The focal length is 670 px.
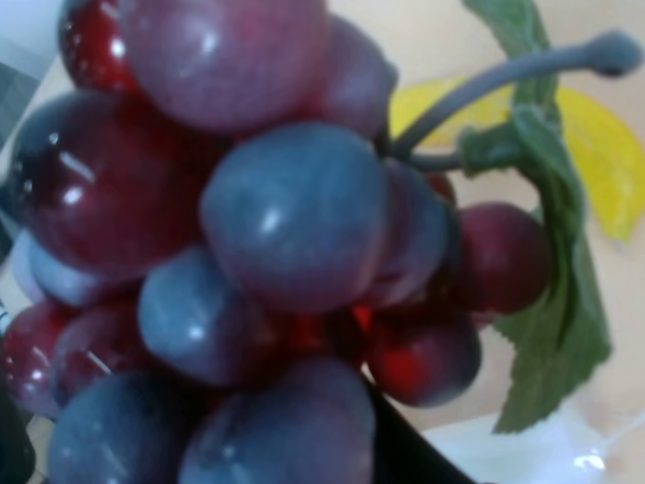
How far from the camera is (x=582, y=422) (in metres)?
0.293

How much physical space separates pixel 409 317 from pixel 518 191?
0.254 metres

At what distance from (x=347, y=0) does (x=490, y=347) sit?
0.820ft

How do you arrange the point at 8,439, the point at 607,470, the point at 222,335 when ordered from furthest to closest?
the point at 8,439
the point at 607,470
the point at 222,335

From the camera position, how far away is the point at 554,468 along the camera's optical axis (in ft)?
0.966

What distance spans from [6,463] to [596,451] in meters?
0.385

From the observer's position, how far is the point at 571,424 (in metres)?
0.294

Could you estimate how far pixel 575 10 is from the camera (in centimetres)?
34.8

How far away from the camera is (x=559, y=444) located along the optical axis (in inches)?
11.55

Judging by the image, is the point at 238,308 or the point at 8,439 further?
the point at 8,439

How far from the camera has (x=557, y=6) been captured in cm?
35.5

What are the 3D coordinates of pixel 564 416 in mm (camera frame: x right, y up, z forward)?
(108, -78, 299)

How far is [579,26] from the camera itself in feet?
1.134

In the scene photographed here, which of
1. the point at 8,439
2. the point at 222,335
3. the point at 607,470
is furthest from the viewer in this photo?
the point at 8,439

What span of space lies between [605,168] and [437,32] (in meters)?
0.140

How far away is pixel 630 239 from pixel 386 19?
0.684ft

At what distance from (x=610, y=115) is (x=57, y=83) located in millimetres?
452

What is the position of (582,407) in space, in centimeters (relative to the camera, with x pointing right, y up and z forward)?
(11.5, -7.4, 29.8)

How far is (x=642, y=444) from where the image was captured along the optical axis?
0.294 m

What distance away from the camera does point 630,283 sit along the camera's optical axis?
306 millimetres

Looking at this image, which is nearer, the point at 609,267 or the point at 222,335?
the point at 222,335

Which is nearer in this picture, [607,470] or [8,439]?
[607,470]

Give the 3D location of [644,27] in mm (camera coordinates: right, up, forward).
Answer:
(153, 102, 325)
